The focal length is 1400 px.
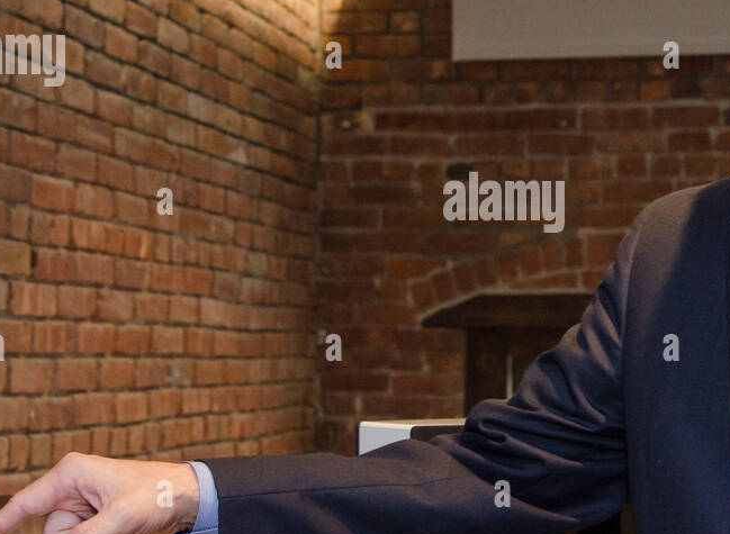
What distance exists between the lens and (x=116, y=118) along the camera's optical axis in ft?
13.2

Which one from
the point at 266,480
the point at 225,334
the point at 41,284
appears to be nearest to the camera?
the point at 266,480

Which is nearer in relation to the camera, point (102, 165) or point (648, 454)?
point (648, 454)

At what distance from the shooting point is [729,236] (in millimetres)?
1344

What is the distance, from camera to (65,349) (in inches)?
147

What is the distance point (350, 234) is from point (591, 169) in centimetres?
99

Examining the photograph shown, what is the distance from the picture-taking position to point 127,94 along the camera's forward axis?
4083mm

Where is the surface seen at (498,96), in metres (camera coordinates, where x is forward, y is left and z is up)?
(5.36, -0.52, 0.66)

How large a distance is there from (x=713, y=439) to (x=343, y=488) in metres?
0.34

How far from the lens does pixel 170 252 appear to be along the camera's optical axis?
14.3 feet

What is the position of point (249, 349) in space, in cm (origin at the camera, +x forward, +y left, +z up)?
(494, 40, -29)

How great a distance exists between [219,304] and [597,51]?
1717 millimetres

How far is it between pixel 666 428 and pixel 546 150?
4.09 meters

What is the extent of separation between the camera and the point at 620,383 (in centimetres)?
137

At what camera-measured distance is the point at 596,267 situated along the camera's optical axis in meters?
5.22

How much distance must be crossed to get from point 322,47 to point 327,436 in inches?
60.6

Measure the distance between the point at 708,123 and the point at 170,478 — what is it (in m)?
4.27

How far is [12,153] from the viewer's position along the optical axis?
350 centimetres

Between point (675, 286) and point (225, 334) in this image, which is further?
point (225, 334)

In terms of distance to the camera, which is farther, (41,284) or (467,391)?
(467,391)

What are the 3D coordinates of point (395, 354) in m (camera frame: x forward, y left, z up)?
(5.44, -0.12, -0.34)

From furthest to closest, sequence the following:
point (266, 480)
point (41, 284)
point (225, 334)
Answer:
point (225, 334) → point (41, 284) → point (266, 480)

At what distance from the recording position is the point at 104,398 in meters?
3.93
